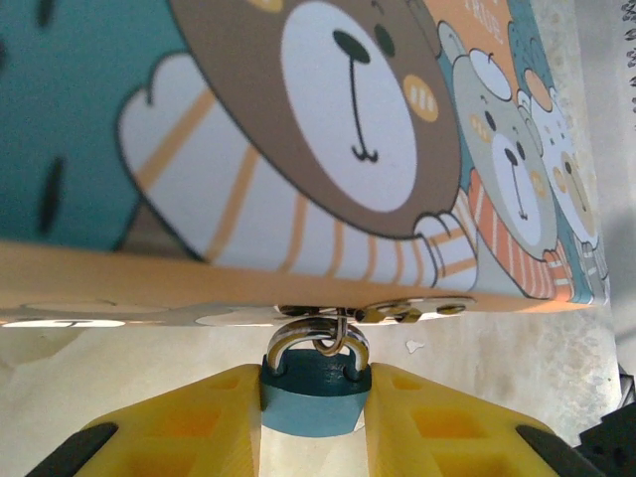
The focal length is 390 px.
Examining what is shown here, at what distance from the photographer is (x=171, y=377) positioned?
0.119 m

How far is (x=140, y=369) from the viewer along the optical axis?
11.3 centimetres

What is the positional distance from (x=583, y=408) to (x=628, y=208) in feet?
0.967

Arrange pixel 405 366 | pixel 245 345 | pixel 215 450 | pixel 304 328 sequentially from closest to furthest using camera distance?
pixel 215 450
pixel 304 328
pixel 245 345
pixel 405 366

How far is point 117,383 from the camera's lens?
0.357 feet

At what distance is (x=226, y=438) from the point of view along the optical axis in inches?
2.37

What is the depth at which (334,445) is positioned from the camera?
162 mm

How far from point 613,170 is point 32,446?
0.667 m

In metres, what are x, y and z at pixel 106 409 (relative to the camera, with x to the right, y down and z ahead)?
(-0.056, 0.046, 0.106)

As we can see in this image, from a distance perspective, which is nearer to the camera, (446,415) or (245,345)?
(446,415)

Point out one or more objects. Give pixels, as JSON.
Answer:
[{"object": "bear-printed box", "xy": [348, 149]}]

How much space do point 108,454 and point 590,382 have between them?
0.504 meters

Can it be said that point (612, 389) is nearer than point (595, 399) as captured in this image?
No

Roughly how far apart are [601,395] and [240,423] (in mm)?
528

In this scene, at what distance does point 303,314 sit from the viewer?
0.266 ft

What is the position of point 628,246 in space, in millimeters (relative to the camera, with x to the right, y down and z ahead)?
(435, 7, 529)

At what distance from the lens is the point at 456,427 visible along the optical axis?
0.236 feet

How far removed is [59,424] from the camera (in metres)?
0.099
